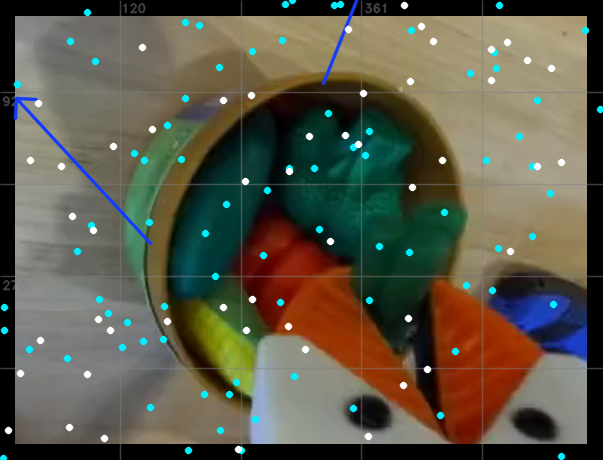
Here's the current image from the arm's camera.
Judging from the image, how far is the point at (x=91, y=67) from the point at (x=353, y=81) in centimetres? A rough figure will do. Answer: around 12cm
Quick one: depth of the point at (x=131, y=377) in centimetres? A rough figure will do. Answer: around 31cm
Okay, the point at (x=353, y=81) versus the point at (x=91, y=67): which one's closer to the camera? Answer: the point at (x=353, y=81)
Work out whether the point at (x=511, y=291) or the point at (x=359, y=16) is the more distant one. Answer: the point at (x=511, y=291)
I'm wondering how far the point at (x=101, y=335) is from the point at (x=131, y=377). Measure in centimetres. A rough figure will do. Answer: around 3cm
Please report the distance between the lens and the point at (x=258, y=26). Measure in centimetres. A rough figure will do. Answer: around 31cm
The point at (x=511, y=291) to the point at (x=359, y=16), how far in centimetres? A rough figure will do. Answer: around 21cm
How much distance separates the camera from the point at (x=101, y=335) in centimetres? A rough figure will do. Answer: around 30cm
